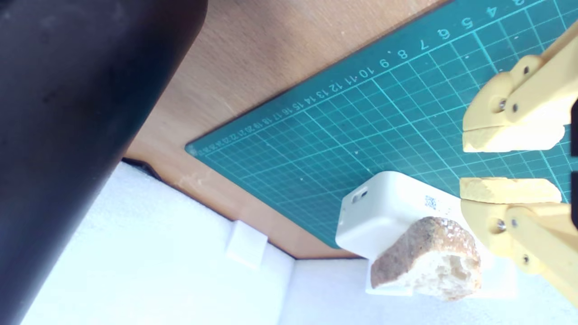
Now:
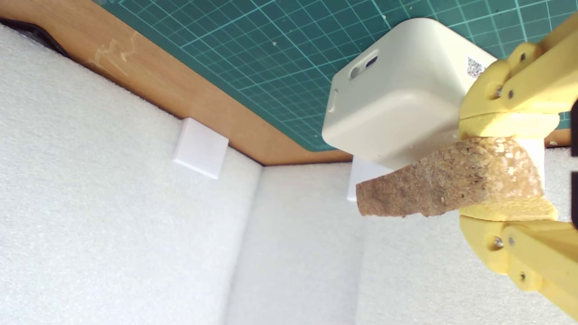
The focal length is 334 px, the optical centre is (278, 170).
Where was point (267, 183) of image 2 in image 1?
[299, 273]
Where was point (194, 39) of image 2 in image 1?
[249, 175]
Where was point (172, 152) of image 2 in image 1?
[224, 247]
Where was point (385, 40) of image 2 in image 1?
[371, 182]
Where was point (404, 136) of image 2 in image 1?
[390, 244]
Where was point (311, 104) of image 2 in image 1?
[330, 214]
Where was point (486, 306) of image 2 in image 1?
out of view
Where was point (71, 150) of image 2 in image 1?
[156, 246]
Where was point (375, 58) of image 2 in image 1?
[366, 191]
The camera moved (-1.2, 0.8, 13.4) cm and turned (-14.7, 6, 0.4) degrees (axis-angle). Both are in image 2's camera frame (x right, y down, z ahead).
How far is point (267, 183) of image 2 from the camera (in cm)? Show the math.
In image 1: (299, 273)
Lens distortion: small
With the camera's turn undone = (299, 273) rotated by (14.7, -6, -0.4) degrees = (264, 184)
Parallax in x = 264 - 267 = -3 px, too small to triangulate
Estimated depth ≈ 57.8 cm
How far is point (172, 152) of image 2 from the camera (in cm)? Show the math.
In image 1: (224, 247)
Lens distortion: small
With the camera's turn undone = (224, 247) rotated by (14.7, -6, -0.4) degrees = (189, 161)
Parallax in x = 189 - 172 = 17 px
Pixels from centre = 189 - 278 = -89 px
Depth = (focal length · move right - pixels from centre · move ahead) / parallax = (334 · (-1.2) - (-89) · 13.4) / 17 = (-400.8 - (-1192.6)) / 17 = 791.8 / 17 = 46.6 cm
